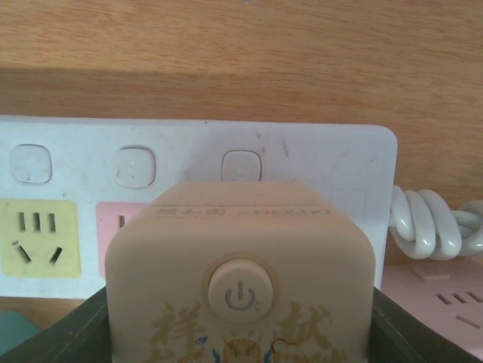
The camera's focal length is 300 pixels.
If you flipped this picture across its vertical axis, on which side of the white adapter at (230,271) would the square button at (134,162) be: left or right? Right.
Is the list [the white adapter, the square button at (134,162)] already sorted by image x from smallest to largest, with x growing rightward? No.
If you spun the picture half a turn, which of the white adapter or the square button at (134,162) would sit higher in the frame? The white adapter.
If the two objects were actually the same size, which would look bigger in the image, the square button at (134,162) or the white adapter? The white adapter.
